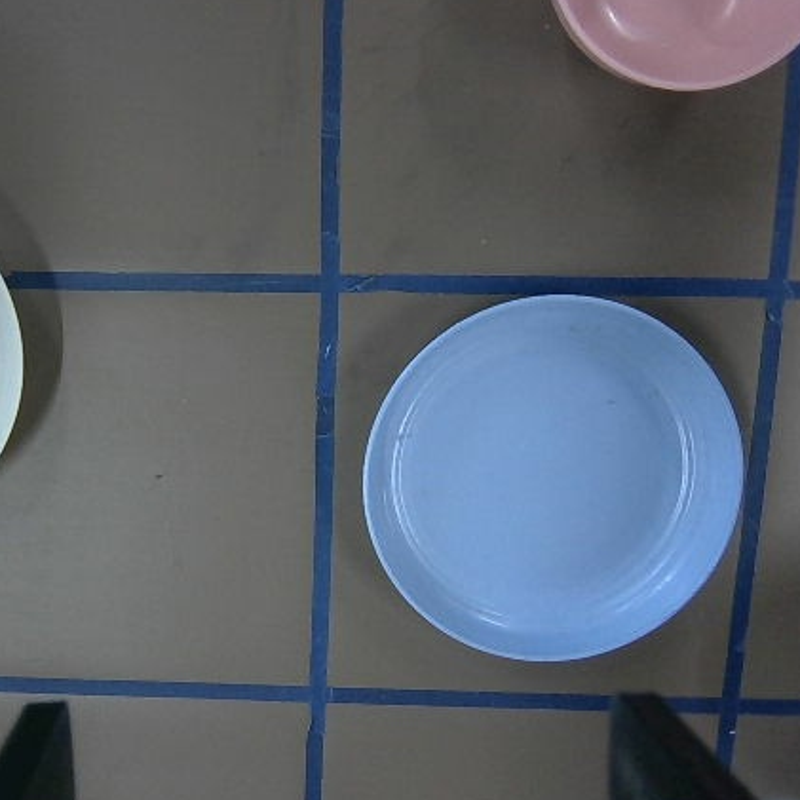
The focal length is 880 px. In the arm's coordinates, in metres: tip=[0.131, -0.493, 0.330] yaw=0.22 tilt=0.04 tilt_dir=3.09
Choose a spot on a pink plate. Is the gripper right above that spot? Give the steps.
Pink plate: pixel (669, 14)
Spot straight below the gripper: (318, 441)
Offset right in the picture ~ 0.180 m
Offset up in the picture ~ 0.217 m
Picture right, in the arm's axes = (cos(yaw), sin(yaw)) = (cos(0.22), sin(0.22)) = (0.976, 0.218)
Picture up, in the arm's axes = (-sin(yaw), cos(yaw)) = (-0.218, 0.976)
Move = offset right * picture right + offset up * picture up = 0.180 * (0.976, 0.218) + 0.217 * (-0.218, 0.976) = (0.128, 0.251) m
Goal = tip + move = (0.131, -0.493) + (0.128, 0.251) = (0.259, -0.242) m
Distance to move = sqrt(0.128**2 + 0.251**2) = 0.282 m
Lined up (within 0.02 m)? 0.282 >= 0.02, so no
